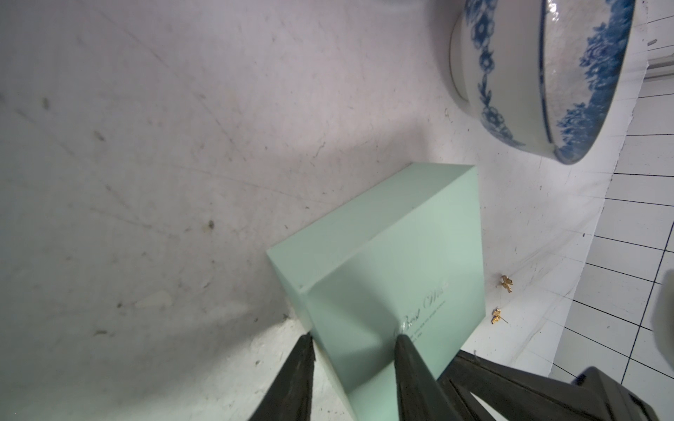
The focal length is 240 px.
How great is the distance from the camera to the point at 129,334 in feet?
0.241

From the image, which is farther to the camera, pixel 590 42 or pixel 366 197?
pixel 590 42

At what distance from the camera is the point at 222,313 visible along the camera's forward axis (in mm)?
88

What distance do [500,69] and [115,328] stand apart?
0.513ft

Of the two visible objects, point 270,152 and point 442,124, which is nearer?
point 270,152

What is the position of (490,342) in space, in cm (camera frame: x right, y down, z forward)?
(16.2, 13.7, 25.9)

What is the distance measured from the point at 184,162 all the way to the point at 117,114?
18 mm

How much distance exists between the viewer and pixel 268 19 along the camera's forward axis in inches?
3.00

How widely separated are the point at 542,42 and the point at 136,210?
0.135 metres

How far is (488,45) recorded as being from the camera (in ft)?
0.302

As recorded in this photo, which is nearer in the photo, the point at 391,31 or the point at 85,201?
the point at 85,201

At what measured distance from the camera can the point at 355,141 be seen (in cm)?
10.4

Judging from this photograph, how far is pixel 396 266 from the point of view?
0.286 ft

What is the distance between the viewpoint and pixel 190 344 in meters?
0.084

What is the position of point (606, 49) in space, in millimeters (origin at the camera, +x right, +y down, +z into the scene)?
(151, -86, 135)

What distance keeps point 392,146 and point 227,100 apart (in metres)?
0.075

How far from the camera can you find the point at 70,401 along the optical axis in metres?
0.069
